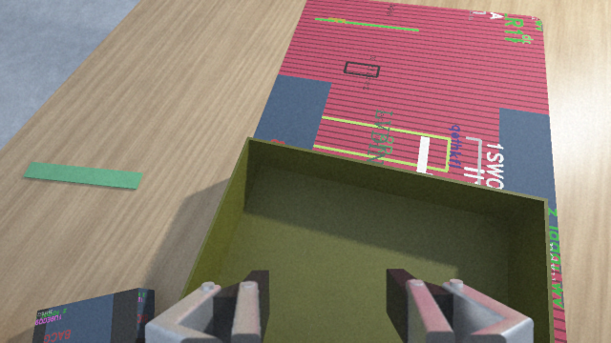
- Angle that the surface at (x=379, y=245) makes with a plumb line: 90°
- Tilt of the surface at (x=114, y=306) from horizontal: 0°
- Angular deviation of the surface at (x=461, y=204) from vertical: 0°
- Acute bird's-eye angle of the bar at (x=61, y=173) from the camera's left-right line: 8°
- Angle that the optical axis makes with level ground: 64°
